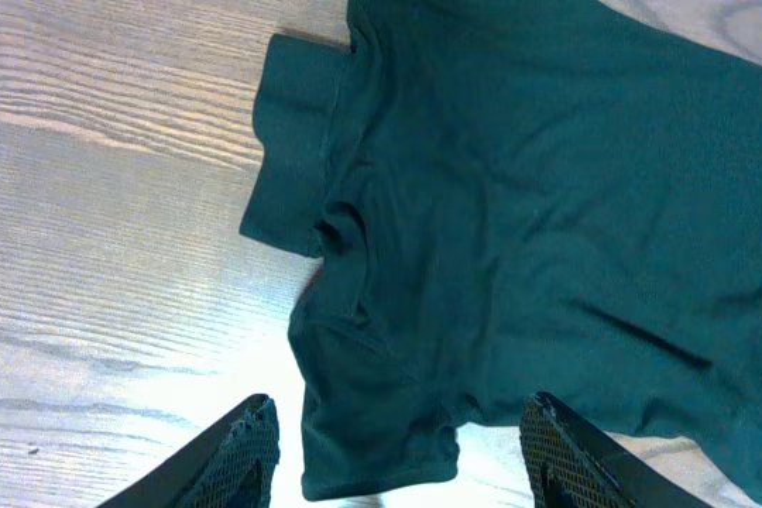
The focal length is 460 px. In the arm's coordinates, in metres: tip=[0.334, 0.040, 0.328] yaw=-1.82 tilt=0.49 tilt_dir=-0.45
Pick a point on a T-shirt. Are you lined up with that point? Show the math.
T-shirt: at (556, 181)
Going straight down, the gripper lands at: (360, 297)
Offset right in the image ~ 0.190 m
Offset up in the image ~ 0.114 m
Image right, in the arm's axes = (cos(yaw), sin(yaw)) = (cos(-1.82), sin(-1.82)) = (-0.247, -0.969)
Image up, in the arm's axes = (-sin(yaw), cos(yaw)) = (0.969, -0.247)
Move = offset right * image right + offset up * image up = 0.190 * (-0.247, -0.969) + 0.114 * (0.969, -0.247) = (0.064, -0.212) m
Target = tip + move = (0.334, 0.040) + (0.064, -0.212) = (0.398, -0.172) m
Distance to move = sqrt(0.064**2 + (-0.212)**2) = 0.221 m
Lined up (within 0.02 m)? 0.221 >= 0.02, so no
